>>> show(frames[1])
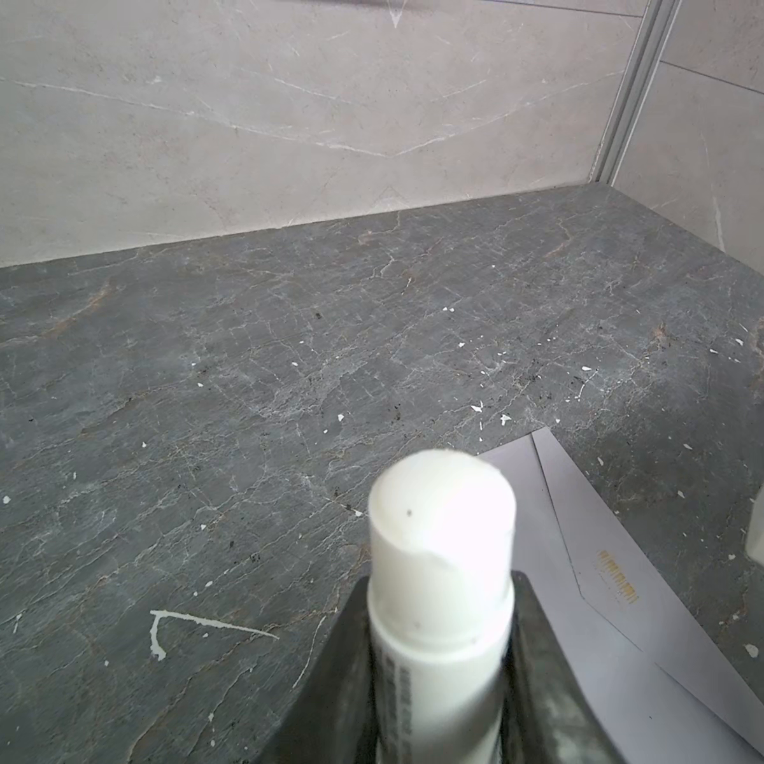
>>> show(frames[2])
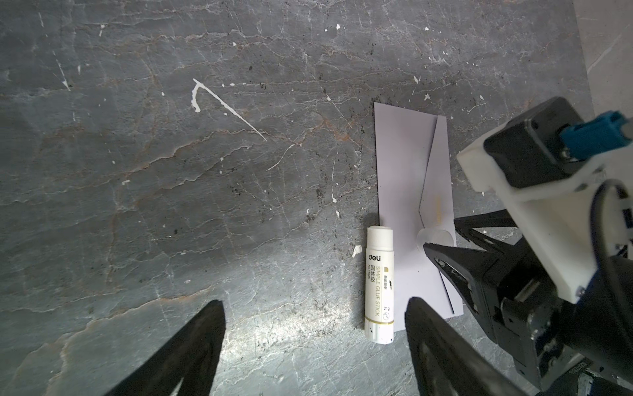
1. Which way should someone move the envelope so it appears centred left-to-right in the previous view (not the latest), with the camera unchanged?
left
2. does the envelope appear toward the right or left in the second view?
right
